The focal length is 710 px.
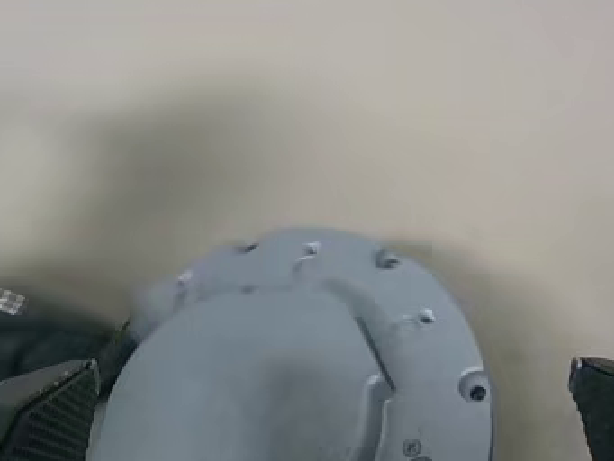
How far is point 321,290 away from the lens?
0.144 metres

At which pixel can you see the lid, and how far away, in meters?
[279,449], 0.124 meters

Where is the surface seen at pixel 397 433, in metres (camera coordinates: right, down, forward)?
(0.016, 0.036, 0.126)

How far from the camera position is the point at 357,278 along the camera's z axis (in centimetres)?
14.8

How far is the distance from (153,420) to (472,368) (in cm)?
6.1

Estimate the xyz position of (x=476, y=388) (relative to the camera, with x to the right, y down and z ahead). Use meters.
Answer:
(0.031, 0.029, 0.130)

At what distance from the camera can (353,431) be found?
0.403ft

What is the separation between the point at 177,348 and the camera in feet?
0.468

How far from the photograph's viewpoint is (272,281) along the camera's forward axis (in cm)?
15.3

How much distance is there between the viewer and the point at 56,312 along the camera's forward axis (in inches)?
5.38

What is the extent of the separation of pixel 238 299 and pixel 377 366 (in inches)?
1.32

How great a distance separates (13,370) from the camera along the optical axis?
0.133m

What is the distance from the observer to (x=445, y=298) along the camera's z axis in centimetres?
14.0
